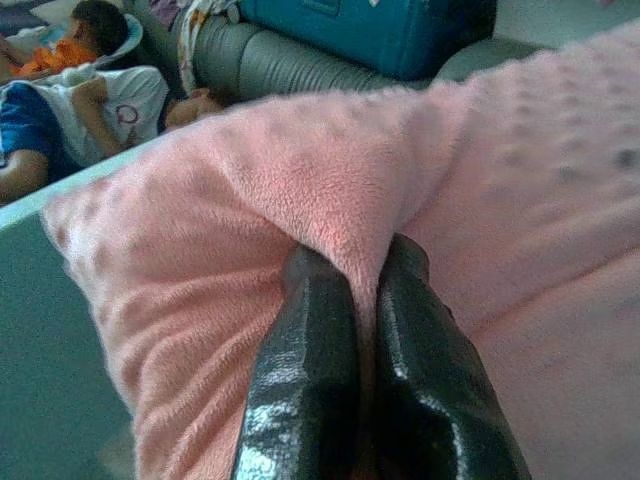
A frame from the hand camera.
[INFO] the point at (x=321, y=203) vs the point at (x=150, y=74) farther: the point at (x=150, y=74)
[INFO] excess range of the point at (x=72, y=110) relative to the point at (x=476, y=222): 815 millimeters
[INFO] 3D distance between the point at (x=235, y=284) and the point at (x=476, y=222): 69 millimeters
